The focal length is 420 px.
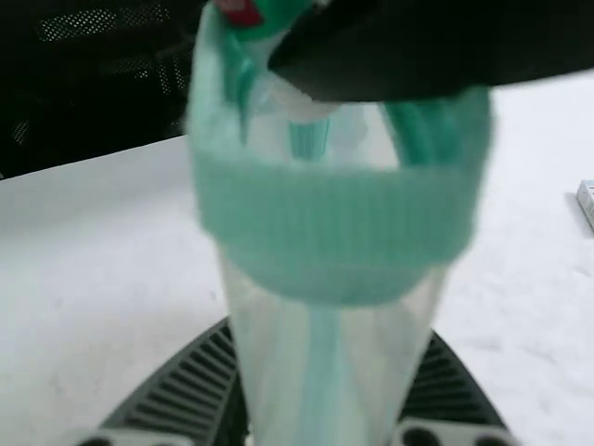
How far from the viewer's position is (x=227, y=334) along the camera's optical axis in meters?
0.109

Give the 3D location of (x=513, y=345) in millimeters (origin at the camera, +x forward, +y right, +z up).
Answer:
(246, 126, -69)

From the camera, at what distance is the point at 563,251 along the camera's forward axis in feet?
0.962

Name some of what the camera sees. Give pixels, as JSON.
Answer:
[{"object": "clear pouch", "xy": [324, 372]}]

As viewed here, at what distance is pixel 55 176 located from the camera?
42.1cm

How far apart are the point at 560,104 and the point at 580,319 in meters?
0.263

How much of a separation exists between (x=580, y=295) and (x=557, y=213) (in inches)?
3.00

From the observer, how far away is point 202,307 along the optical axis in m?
0.288

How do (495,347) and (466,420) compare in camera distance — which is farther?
(495,347)

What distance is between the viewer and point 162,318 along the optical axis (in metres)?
0.285

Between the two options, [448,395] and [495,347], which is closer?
[448,395]

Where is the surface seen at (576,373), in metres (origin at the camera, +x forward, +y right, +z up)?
(0.233, 0.155, -0.081)

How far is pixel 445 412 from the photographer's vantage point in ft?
0.274

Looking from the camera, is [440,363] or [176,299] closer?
[440,363]

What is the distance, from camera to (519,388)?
0.746 ft

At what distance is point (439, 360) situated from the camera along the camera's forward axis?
9.8 cm

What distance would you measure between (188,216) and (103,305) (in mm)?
100

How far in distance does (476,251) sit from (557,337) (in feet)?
0.248
